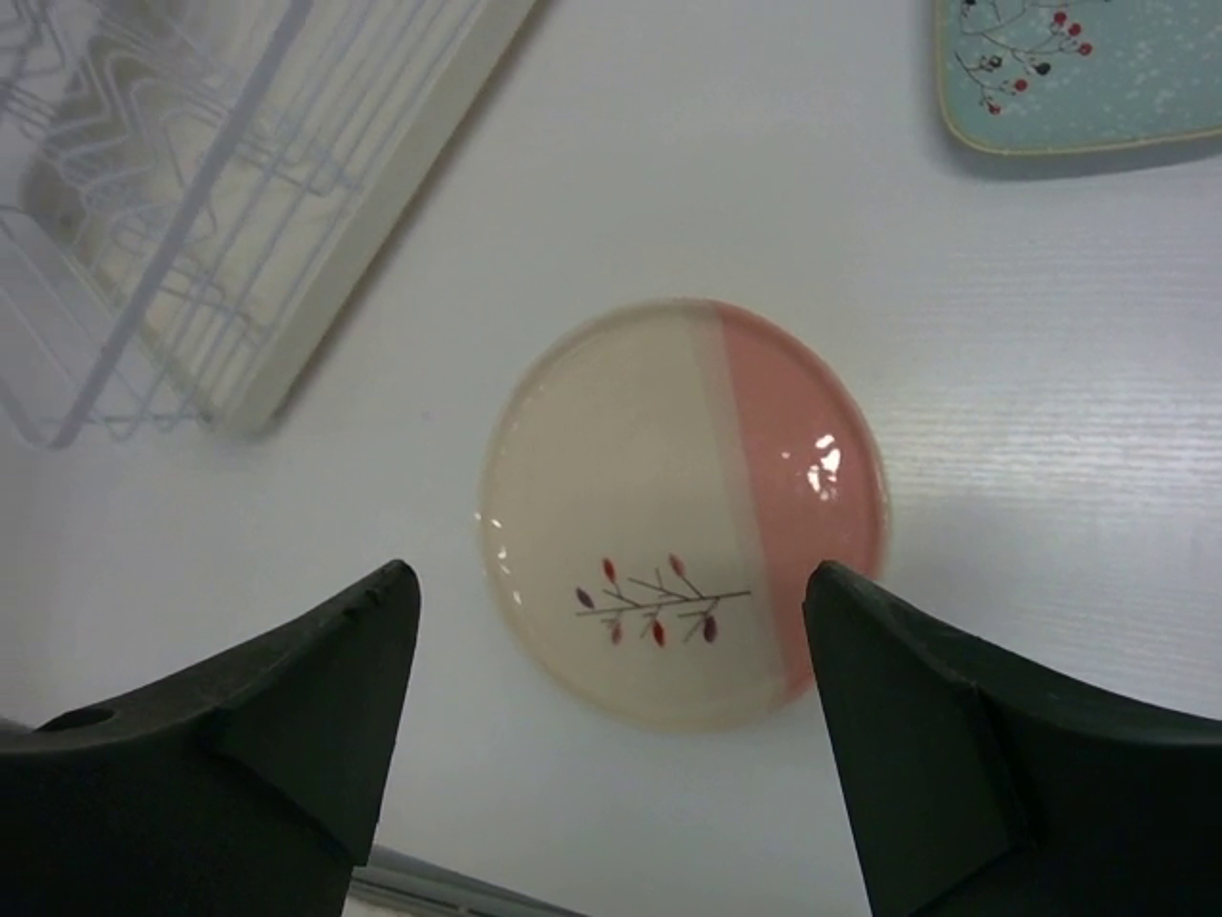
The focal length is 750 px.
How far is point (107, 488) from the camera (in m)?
0.571
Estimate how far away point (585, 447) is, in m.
0.390
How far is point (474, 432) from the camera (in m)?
0.432
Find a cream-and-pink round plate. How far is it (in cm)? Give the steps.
Pixel: (680, 459)
Edge pixels: (575, 690), (784, 332)
Apparent size = sqrt((784 - 575)^2 + (690 - 332)^2) = 415 px
Actual size ≈ 20.7 cm
Depth = focal length * actual size / apparent size = 750 * 20.7 / 415 = 37.4 cm
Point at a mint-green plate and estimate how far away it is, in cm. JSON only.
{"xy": [1037, 75], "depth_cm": 31.3}
